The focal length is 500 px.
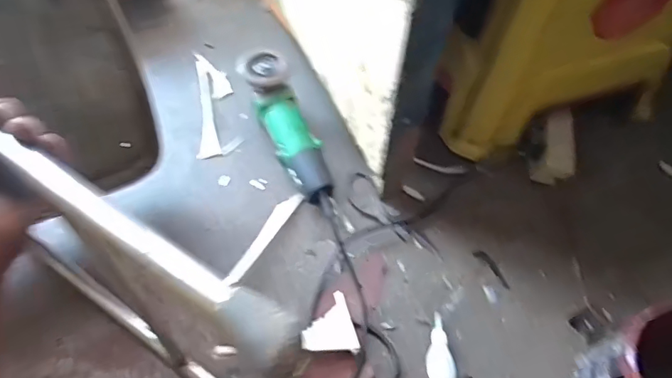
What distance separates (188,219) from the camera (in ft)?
2.369

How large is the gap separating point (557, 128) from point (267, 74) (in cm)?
44.9

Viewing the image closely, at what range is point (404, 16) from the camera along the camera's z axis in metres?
0.498

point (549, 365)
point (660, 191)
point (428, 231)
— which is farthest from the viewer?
point (660, 191)

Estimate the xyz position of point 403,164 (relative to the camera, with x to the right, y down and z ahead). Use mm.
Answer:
(91, -36, 697)

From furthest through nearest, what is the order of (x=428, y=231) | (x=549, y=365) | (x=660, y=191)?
(x=660, y=191), (x=428, y=231), (x=549, y=365)

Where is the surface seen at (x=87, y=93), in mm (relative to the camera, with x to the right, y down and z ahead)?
(-296, -114, 564)

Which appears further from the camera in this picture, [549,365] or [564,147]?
[564,147]

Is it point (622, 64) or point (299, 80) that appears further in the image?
point (299, 80)

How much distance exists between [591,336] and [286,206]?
434mm

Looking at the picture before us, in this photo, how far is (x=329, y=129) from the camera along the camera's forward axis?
2.709 ft

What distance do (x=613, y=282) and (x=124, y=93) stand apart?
75.5cm

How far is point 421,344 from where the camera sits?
25.74 inches

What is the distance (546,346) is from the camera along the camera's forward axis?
26.62 inches

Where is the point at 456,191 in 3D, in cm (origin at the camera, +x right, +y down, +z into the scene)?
(17.5, 0.2, 75.6)

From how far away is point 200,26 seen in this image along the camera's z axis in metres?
0.936

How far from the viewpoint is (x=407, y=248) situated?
2.368ft

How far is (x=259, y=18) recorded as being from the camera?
0.949 meters

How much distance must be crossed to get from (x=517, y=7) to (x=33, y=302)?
0.714 meters

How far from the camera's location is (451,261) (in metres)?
0.720

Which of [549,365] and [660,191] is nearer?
[549,365]

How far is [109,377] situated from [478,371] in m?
0.453

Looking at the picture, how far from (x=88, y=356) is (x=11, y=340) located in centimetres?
9.1
